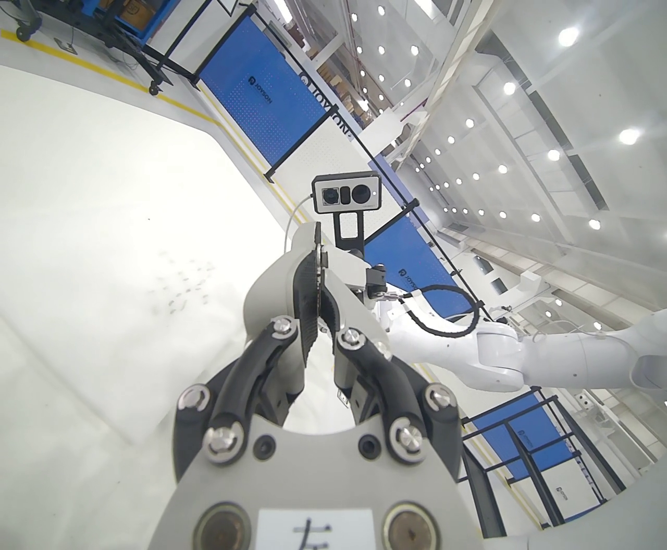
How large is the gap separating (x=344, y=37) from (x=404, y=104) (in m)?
2.296

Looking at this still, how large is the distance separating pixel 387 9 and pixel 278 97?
12.591ft

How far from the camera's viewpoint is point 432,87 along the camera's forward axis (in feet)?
16.306

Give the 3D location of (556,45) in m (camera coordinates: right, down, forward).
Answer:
(2.884, -2.850, 2.662)

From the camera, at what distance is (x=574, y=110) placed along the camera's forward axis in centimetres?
310.6

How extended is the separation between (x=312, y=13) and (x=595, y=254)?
818.1 cm

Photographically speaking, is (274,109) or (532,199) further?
(532,199)

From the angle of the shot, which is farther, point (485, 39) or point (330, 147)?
point (485, 39)

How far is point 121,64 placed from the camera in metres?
1.860

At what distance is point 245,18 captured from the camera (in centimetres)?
266.0

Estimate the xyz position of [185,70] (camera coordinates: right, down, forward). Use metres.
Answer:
(-1.664, -2.475, 2.829)

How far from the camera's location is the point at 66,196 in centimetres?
22.9

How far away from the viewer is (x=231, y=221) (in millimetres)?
462

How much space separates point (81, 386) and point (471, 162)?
7.434m

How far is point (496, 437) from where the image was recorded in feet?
11.380

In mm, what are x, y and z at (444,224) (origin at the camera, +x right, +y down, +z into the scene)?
(3400, -1447, 6942)

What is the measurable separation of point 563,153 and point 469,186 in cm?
261.5

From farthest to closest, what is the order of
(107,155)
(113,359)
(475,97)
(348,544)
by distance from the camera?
(475,97)
(107,155)
(113,359)
(348,544)

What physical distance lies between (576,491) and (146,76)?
778.4 cm

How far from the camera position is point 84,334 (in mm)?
184

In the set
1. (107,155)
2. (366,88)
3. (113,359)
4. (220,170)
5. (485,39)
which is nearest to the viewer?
(113,359)

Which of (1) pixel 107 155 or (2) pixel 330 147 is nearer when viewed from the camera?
(1) pixel 107 155

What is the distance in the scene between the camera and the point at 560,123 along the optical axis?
341.2 centimetres
